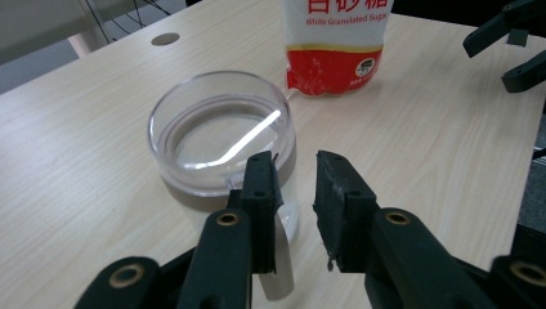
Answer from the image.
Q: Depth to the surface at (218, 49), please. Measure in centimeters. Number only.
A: 42.7
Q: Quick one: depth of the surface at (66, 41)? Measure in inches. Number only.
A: 57.5
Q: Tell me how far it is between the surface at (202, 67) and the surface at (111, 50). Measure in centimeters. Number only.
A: 18.1
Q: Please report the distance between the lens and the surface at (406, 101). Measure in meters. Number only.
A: 0.309
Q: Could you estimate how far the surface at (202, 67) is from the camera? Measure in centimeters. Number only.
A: 39.3
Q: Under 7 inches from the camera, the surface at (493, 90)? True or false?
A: False
